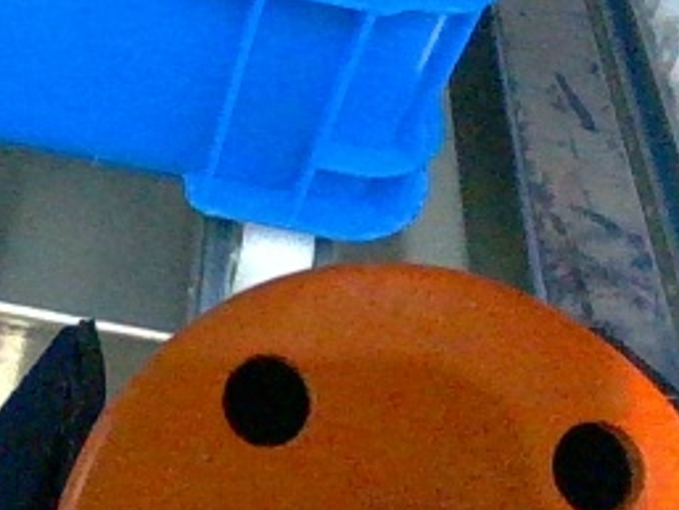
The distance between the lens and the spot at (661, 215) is 417mm.
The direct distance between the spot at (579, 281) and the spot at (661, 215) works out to 118mm.
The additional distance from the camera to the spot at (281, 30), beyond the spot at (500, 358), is 179mm.
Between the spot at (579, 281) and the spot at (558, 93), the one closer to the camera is the spot at (579, 281).
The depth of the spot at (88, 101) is 271mm.
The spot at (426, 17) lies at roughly 254mm from the camera.
